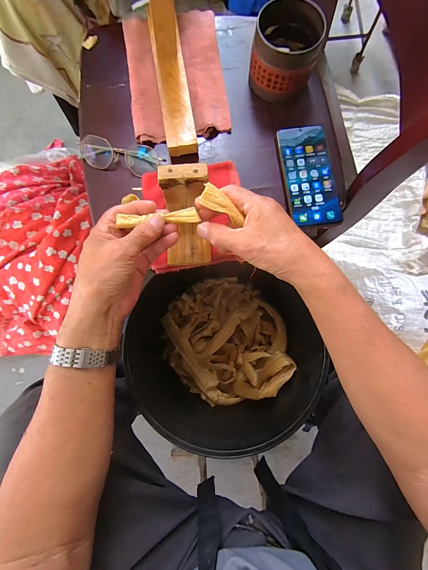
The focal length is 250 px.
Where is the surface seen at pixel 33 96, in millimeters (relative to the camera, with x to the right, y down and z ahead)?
(-648, -678, 893)

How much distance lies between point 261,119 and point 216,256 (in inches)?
9.20

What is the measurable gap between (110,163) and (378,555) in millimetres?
610

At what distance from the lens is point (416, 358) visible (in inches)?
9.11

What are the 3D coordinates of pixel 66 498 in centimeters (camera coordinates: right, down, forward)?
(-13.0, 18.9, 22.0)

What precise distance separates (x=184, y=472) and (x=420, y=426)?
2.289ft

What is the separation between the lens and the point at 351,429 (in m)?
0.317

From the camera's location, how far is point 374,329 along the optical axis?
0.757 ft

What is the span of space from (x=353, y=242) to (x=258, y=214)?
65.8cm

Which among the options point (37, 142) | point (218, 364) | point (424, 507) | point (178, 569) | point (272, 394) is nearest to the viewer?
point (424, 507)

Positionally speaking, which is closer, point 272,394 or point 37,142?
point 272,394

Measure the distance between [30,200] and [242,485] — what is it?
3.171 feet

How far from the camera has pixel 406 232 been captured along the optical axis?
0.743m

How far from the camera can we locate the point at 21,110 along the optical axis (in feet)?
2.989

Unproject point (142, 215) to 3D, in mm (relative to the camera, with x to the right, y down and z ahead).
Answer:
(-83, -81, 289)

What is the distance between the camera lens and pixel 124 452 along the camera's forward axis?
13.34 inches

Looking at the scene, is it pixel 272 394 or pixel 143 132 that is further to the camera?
pixel 272 394

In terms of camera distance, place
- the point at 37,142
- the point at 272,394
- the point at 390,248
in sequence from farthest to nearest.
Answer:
the point at 37,142
the point at 390,248
the point at 272,394

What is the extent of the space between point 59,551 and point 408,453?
319 mm

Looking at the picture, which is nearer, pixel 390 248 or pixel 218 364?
pixel 218 364

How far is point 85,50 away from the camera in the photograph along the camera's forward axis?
424 mm

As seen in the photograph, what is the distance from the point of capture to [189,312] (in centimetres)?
58.3

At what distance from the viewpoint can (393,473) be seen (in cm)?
25.3
